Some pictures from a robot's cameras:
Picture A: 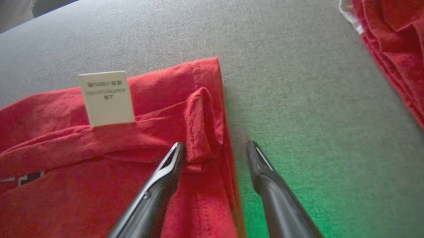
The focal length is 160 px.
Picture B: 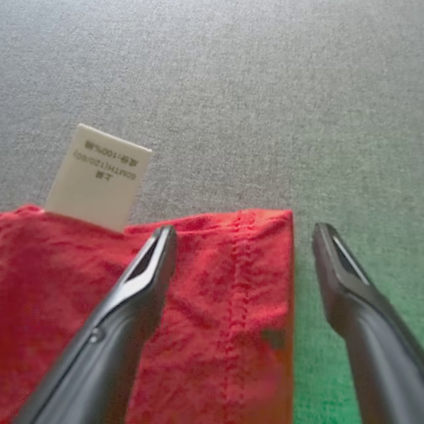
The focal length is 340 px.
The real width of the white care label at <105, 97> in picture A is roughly 0.028 metres.
